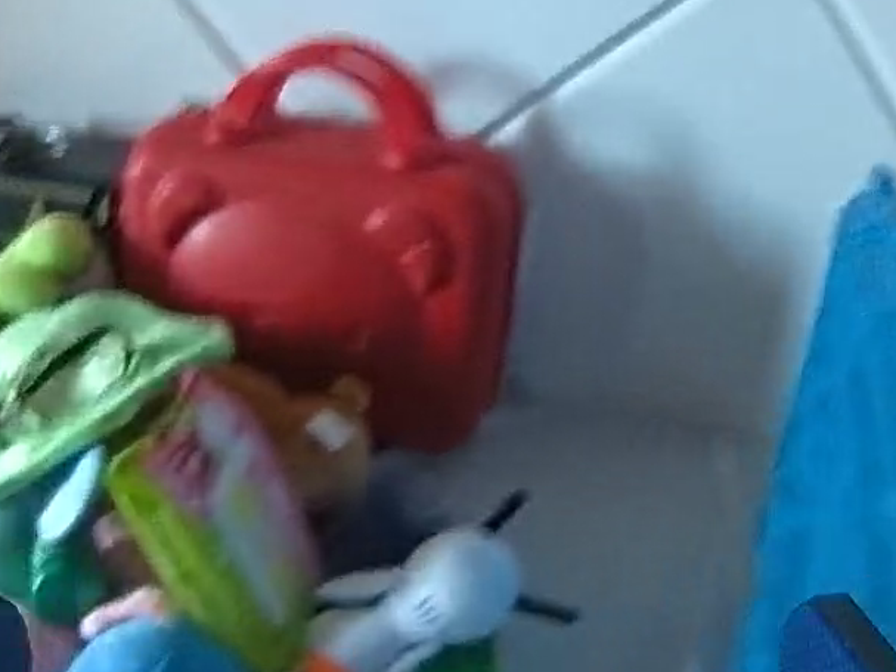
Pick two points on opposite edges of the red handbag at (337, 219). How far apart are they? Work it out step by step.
Physical size ≈ 28.7 cm
Edges: (171, 117), (508, 325)
Apparent size = √((508 - 171)² + (325 - 117)²) = 396 px
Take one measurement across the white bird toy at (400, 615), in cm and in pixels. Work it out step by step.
Physical size ≈ 11.6 cm
Edges: (308, 654), (518, 567)
Apparent size = √((518 - 308)² + (654 - 567)²) = 227 px
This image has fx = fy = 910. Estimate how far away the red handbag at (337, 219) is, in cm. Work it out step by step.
Depth = focal length × physical size / apparent size = 910 × 28.7 / 396 = 66.0 cm
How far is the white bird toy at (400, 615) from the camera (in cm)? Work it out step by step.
Depth = focal length × physical size / apparent size = 910 × 11.6 / 227 = 46.5 cm
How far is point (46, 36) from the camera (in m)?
0.758
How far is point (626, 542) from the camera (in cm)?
62.5
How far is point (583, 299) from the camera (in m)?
0.755
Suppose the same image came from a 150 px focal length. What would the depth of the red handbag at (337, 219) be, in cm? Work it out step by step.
Depth = focal length × physical size / apparent size = 150 × 28.7 / 396 = 10.9 cm
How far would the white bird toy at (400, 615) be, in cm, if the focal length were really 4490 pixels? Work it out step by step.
Depth = focal length × physical size / apparent size = 4490 × 11.6 / 227 = 229.4 cm
